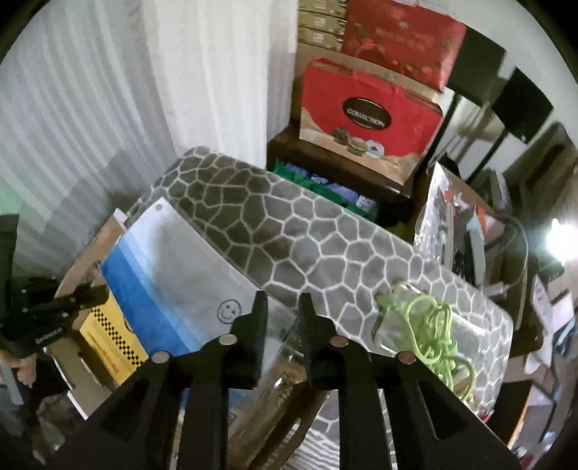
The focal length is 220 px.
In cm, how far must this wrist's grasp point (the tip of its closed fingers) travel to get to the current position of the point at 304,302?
2.2

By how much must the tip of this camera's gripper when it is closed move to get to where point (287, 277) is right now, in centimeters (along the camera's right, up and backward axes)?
(0.3, 0.0, -9.0)

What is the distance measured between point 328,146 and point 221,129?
30.8 centimetres

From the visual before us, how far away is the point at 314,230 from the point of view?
0.800ft

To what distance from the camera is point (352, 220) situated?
0.251 meters

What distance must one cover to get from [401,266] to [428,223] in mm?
294

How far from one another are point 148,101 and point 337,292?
394 mm

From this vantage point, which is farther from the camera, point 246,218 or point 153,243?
point 246,218

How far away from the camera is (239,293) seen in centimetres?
14.8

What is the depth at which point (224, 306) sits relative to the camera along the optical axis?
143 mm

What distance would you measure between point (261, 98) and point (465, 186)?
0.618 meters

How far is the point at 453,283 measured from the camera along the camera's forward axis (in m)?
0.219

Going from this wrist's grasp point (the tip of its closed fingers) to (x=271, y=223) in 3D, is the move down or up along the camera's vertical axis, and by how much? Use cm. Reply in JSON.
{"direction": "up", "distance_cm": 5.5}

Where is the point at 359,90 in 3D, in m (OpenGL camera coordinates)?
(0.164, 0.322, -0.383)

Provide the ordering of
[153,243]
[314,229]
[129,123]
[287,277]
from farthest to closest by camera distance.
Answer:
[129,123]
[314,229]
[287,277]
[153,243]

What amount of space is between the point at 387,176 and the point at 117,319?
0.644 metres

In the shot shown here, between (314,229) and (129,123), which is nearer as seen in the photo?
(314,229)

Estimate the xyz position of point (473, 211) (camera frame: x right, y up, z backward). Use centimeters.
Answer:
(54.4, 8.2, -45.9)

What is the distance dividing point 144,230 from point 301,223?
163mm

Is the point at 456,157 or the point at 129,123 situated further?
the point at 456,157

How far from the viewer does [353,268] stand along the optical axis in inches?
8.87

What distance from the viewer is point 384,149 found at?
482 mm

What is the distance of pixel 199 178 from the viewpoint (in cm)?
27.6

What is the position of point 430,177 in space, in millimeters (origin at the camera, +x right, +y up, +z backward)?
(394, 166, -483)

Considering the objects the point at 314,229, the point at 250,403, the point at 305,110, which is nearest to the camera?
the point at 250,403

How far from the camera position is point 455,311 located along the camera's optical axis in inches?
7.99

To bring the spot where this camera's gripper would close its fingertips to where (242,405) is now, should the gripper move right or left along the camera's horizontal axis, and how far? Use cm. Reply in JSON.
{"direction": "left", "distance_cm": 2.6}
